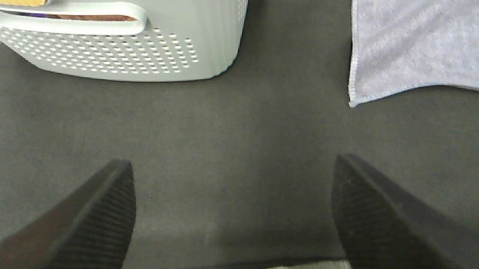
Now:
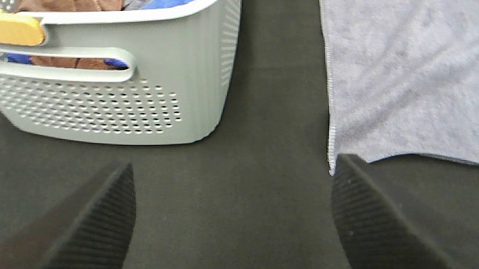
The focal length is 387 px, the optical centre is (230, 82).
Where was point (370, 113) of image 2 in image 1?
[396, 41]
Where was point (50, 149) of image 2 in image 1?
[71, 86]
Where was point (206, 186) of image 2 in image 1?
[226, 120]
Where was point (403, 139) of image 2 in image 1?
[428, 67]
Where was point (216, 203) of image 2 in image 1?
[236, 137]
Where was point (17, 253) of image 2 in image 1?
on the gripper
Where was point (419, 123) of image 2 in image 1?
[447, 49]
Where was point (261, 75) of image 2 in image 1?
out of view
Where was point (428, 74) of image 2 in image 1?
out of view
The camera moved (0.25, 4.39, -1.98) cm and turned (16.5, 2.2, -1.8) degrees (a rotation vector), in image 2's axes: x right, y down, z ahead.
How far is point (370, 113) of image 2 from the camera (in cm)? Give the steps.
In image 1: (396, 41)
Lens distortion: small
With the camera's turn undone = (396, 41) rotated by (-16.5, -2.2, 1.8) degrees = (380, 158)
Disparity in y = 158 - 113 = 45 px
Pixels from centre = 158 - 82 = 76 px
Depth = (focal length * move down - pixels from centre * move ahead) / disparity = (387 * 4.39 - 76 * (-1.98)) / 45 = (1698.93 - (-150.48)) / 45 = 1849.41 / 45 = 41.1 cm
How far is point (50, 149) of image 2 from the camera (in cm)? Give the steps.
In image 1: (71, 86)
Lens distortion: small
With the camera's turn undone = (71, 86) rotated by (-16.5, -2.2, 1.8) degrees = (44, 196)
Disparity in y = 196 - 149 = 47 px
Pixels from centre = 196 - 82 = 114 px
Depth = (focal length * move down - pixels from centre * move ahead) / disparity = (387 * 4.39 - 114 * (-1.98)) / 47 = (1698.93 - (-225.72)) / 47 = 1924.65 / 47 = 41.0 cm
